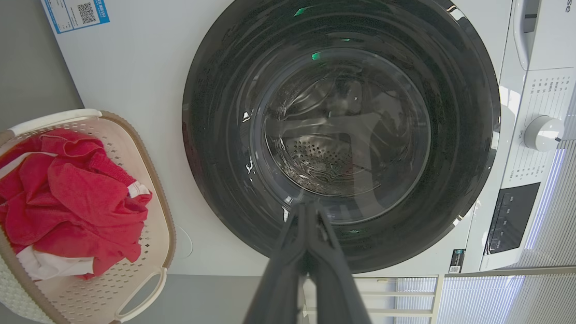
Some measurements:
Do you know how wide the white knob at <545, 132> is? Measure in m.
0.048 metres.
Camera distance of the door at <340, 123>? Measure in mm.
409 millimetres.
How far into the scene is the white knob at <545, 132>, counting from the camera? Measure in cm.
33.7 centimetres.
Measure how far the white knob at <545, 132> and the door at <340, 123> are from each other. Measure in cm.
28.5 centimetres.
